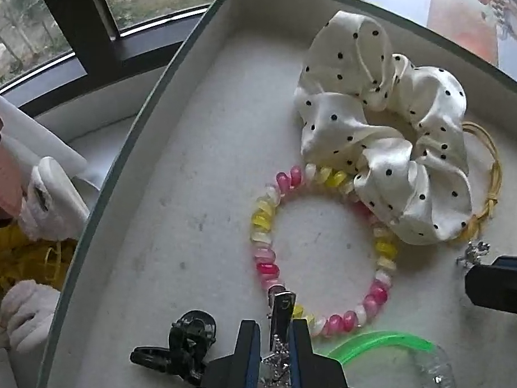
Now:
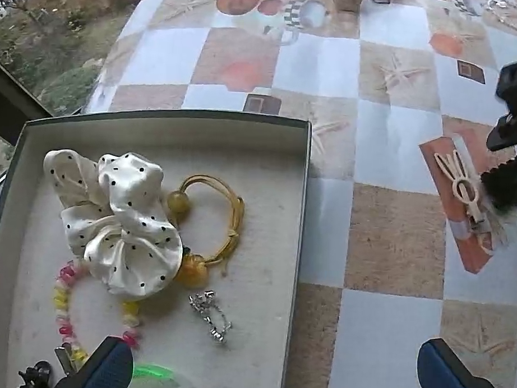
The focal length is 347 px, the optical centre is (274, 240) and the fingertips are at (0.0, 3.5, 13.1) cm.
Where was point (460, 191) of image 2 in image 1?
out of view
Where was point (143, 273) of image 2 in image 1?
[439, 212]
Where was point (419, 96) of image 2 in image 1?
out of view
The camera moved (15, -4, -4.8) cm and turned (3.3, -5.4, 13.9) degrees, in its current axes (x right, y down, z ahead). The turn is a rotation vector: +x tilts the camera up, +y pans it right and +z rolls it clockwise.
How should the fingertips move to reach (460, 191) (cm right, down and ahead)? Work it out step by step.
Same point in image 1: out of view, so can't triangulate
Depth by eye ≈ 20.4 cm
Right of the camera ≈ 12.3 cm
Down from the camera ≈ -3.3 cm
Offset = (right, down, depth) − fingertips = (12.3, -3.3, 20.4) − (0.0, 3.5, 13.1) = (12.3, -6.8, 7.3) cm
Would closing now pinch that exact spot? no
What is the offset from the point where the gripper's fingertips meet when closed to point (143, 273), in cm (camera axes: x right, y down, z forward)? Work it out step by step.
Same point in image 1: (439, 212)
Lens distortion: noticeable, but triangulation still works here
Without the rotation = (439, 212) rotated by (-3.3, 5.4, -13.9) degrees = (470, 186)
Disparity in x = 470 − 143 = 327 px
Pixels from centre = 470 − 274 = 196 px
Depth = (focal length × move right − pixels from centre × move ahead) ÷ disparity = (347 × 15 − 196 × (-4.8)) ÷ 327 = (5205 − (-940.8)) ÷ 327 = 6145.8 ÷ 327 = 18.8 cm
Right of the camera ≈ -7.5 cm
Down from the camera ≈ 1.9 cm
Offset = (right, down, depth) − fingertips = (-7.5, 1.9, 18.8) − (0.0, 3.5, 13.1) = (-7.5, -1.6, 5.7) cm
Would closing now pinch that exact spot? no
